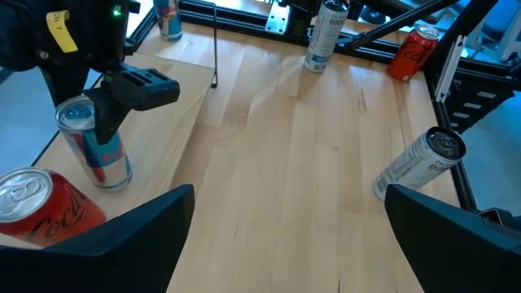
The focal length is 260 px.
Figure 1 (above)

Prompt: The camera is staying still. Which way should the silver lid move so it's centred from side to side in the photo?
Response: right

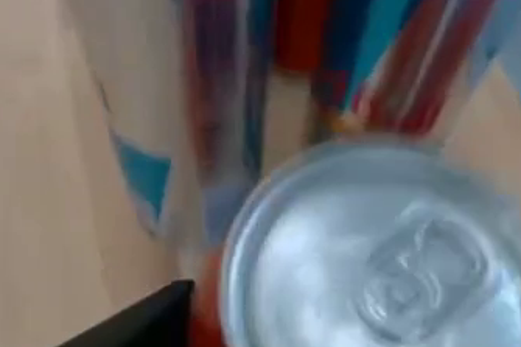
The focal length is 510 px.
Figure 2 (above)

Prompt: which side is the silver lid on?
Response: right

